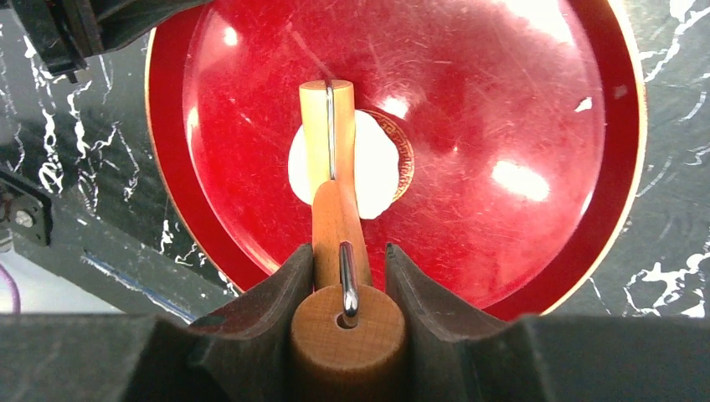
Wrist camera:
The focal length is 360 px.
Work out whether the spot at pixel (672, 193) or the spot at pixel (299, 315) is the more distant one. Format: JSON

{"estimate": "spot at pixel (672, 193)"}

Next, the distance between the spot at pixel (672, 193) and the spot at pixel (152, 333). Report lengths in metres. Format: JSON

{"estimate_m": 0.259}

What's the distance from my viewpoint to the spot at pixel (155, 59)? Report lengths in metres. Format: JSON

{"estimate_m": 0.244}

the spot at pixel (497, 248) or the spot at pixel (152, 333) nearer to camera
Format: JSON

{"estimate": "spot at pixel (152, 333)"}

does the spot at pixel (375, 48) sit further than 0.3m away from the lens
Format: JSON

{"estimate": false}

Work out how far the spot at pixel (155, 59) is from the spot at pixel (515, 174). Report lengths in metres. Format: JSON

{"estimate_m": 0.247}

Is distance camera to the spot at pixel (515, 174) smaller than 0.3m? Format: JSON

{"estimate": true}

